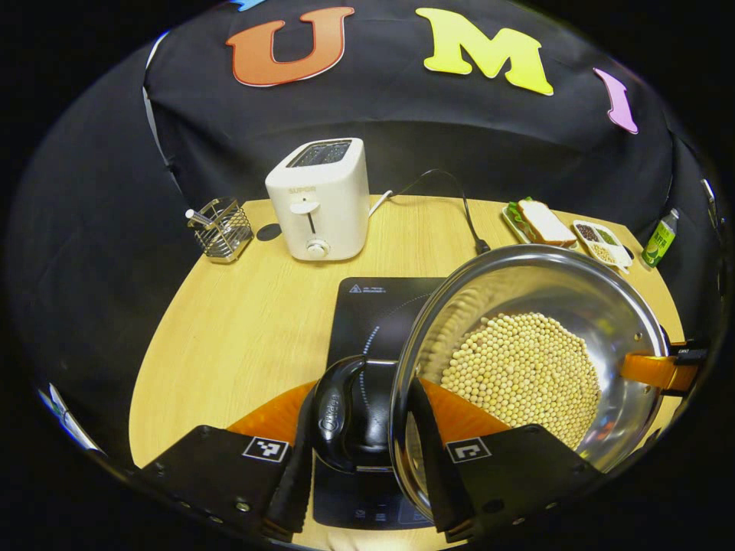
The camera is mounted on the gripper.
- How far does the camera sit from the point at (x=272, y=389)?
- 23.0 centimetres
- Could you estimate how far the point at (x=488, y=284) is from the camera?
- 18.4 centimetres
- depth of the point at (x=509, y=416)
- 14.0 centimetres
